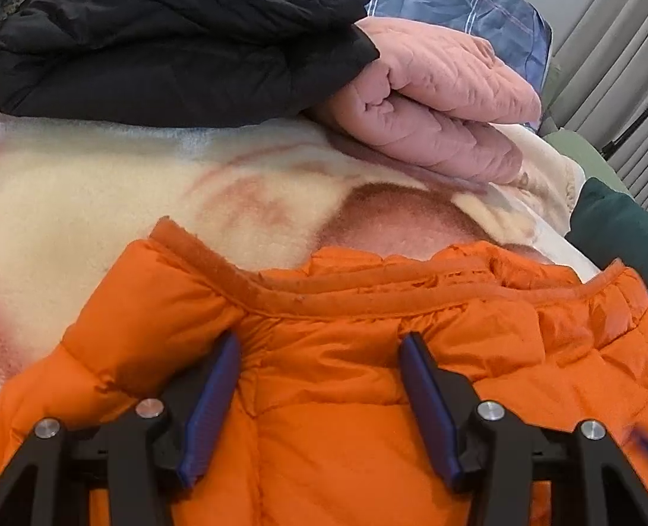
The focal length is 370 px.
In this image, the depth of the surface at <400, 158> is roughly 0.250 metres.
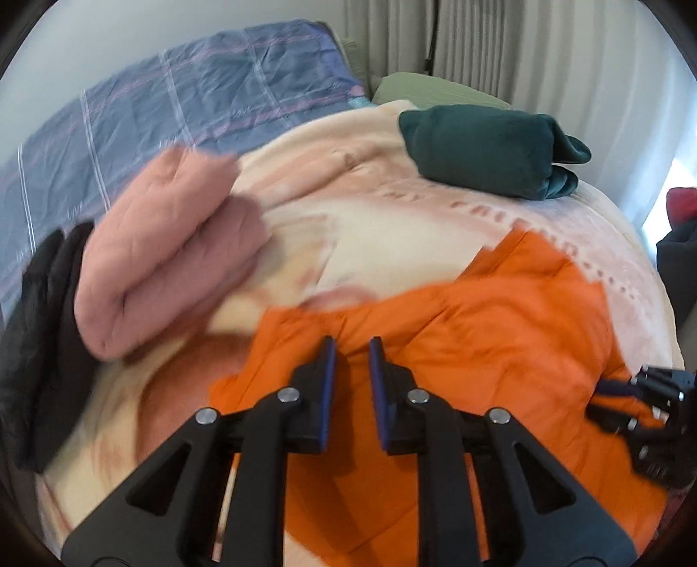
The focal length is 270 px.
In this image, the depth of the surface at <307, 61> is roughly 0.755 metres.
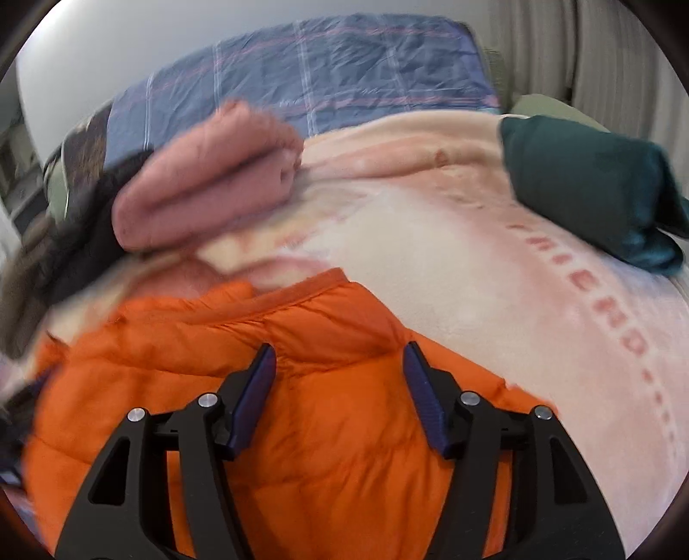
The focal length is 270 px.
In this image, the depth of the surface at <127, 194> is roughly 0.208 metres.
